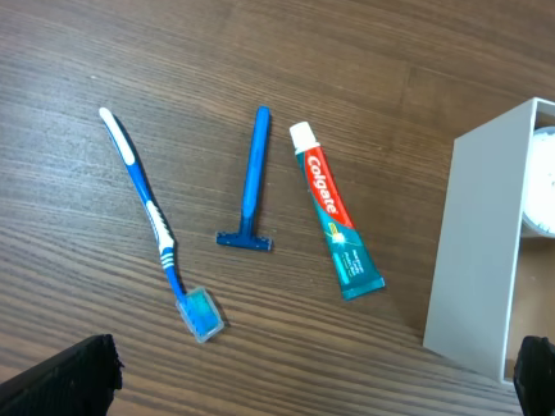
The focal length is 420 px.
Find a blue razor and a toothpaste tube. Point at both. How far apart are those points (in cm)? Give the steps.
Blue razor: pixel (242, 240), depth ≈ 31.8 cm
Toothpaste tube: pixel (359, 277), depth ≈ 32.9 cm
Gap across the image ≈ 9.5 cm
Depth gap = 32.9 - 31.8 = 1.1 cm
Total distance = √(gap across the image² + depth gap²) = √(9.5² + 1.1²) = 9.6 cm
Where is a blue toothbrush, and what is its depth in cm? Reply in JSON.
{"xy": [194, 302], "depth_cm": 30.4}
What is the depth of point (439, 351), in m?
0.32
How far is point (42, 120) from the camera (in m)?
0.31
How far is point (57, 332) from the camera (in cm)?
29.4
